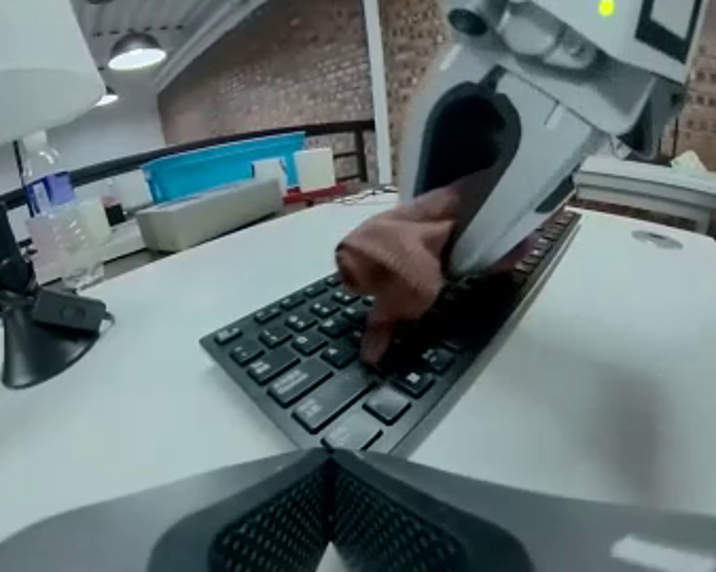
- Estimate the true distance between the surface at column 149, row 384 and the surface at column 276, row 45. No need to be exact.
- 3.57m
- Is the surface at column 149, row 384 nearer to the point the photo was taken from than the surface at column 98, row 221? (Y/N)
- Y
- Find out if the surface at column 496, row 128 is farther than 0.1m from the camera
(Y/N)
- Y
- Say how much deeper the surface at column 513, row 282 sits than the surface at column 73, row 477. No need to be exact.
- 0.11m
- Please tell me the depth of the surface at column 337, row 253 as seen from the camera. No need to be exact.
- 0.15m
